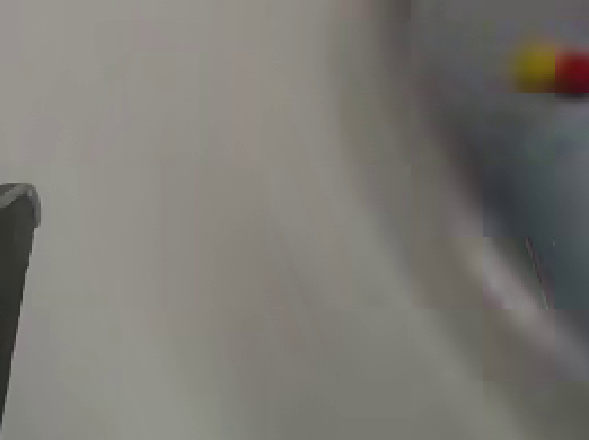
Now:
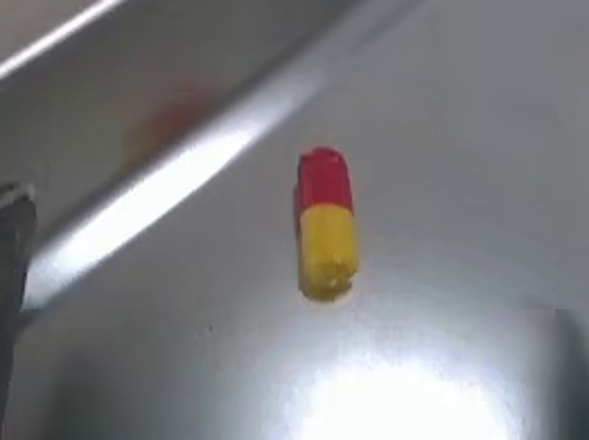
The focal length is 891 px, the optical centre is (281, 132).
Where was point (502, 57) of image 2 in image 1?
out of view
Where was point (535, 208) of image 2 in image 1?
out of view
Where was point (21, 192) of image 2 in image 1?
on the gripper
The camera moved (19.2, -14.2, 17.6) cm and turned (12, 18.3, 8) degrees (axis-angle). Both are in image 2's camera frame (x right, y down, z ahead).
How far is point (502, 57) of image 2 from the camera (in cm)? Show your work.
Same point in image 1: out of view, so can't triangulate
Estimated depth ~ 15.2 cm
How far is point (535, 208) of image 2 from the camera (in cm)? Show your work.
Same point in image 1: out of view, so can't triangulate
Estimated depth ~ 13.4 cm
